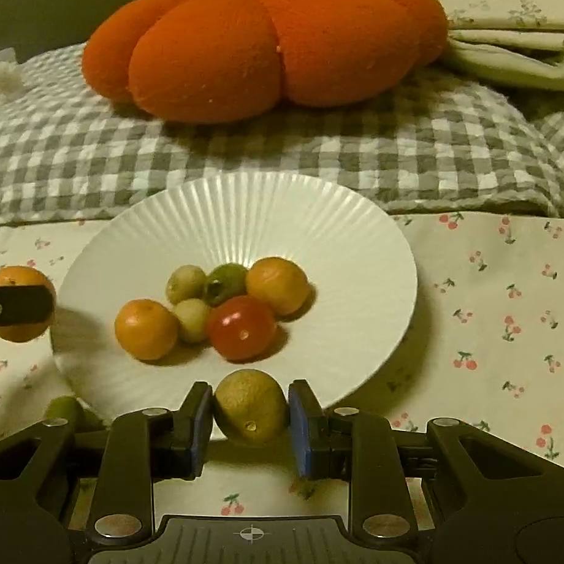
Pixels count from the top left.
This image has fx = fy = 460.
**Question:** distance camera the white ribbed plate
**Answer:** Looking through the camera, the white ribbed plate is about 273 millimetres away.

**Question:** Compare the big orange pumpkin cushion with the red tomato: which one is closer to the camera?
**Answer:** Between the big orange pumpkin cushion and the red tomato, the one more in the foreground is the red tomato.

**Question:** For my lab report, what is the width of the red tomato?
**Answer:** The width across the red tomato works out to 37 millimetres.

